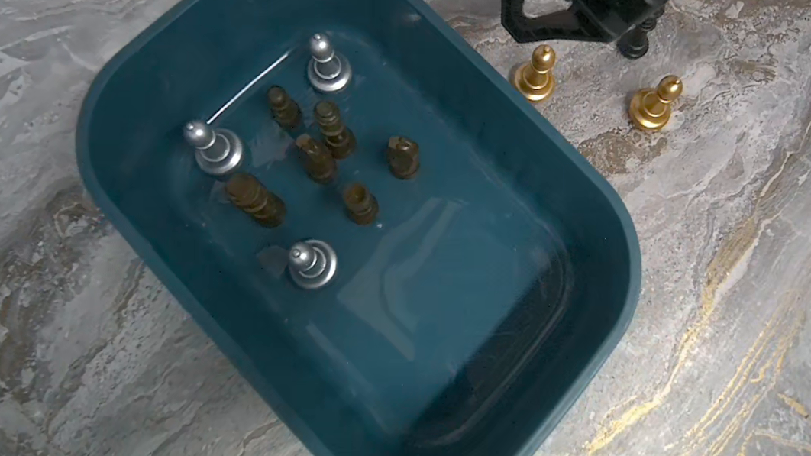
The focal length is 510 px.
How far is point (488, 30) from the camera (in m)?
0.318
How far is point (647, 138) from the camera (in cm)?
31.2
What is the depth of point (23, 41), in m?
0.291
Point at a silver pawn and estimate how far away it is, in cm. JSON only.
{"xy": [219, 147], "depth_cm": 27.0}
